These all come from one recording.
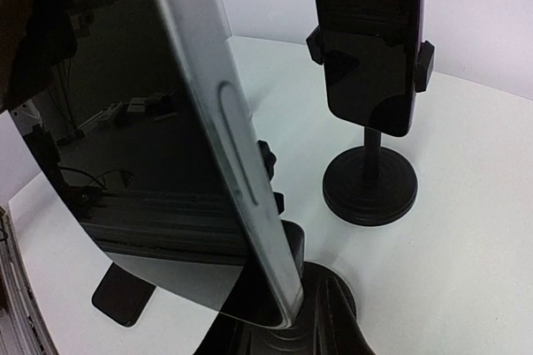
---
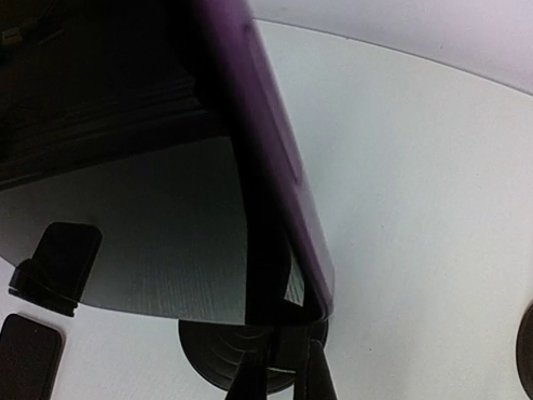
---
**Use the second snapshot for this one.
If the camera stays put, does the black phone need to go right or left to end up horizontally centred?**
right

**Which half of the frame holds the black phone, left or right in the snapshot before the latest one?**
left

